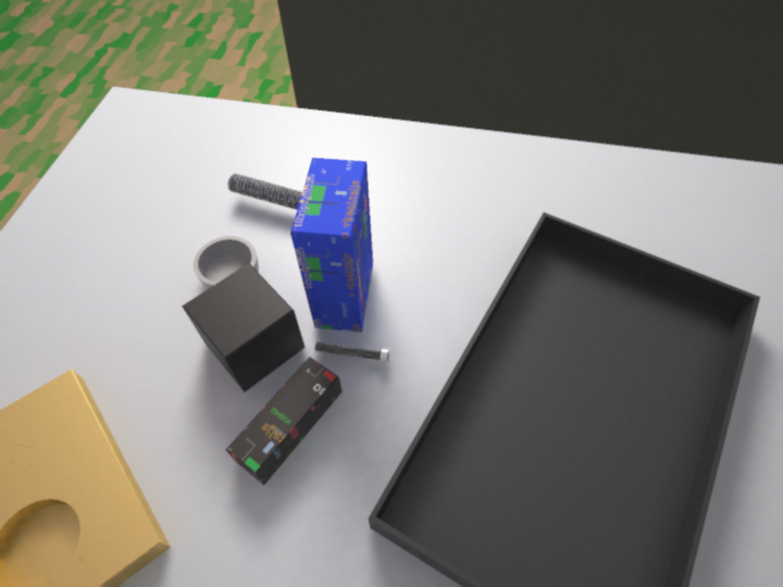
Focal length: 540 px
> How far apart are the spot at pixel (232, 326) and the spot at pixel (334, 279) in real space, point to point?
approximately 5.0 cm
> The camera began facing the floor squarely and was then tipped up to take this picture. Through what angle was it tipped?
approximately 34°
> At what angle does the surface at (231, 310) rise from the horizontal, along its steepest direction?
approximately 0°
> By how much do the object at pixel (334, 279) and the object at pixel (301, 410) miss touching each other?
approximately 2.5 cm
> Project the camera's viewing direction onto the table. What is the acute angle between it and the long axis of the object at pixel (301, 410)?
approximately 37°
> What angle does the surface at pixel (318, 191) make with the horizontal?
approximately 0°
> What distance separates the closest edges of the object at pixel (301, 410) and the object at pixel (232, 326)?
approximately 1.4 cm
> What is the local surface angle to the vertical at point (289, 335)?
approximately 0°
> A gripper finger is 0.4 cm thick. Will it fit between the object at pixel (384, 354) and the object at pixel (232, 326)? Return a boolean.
true
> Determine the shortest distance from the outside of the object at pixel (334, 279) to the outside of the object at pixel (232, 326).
approximately 1.0 cm
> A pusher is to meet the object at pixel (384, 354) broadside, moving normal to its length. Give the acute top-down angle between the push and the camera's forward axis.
approximately 10°
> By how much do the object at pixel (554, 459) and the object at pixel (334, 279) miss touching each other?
approximately 5.3 cm
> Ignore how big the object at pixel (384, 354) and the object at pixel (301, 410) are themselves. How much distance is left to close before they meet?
approximately 1.0 cm
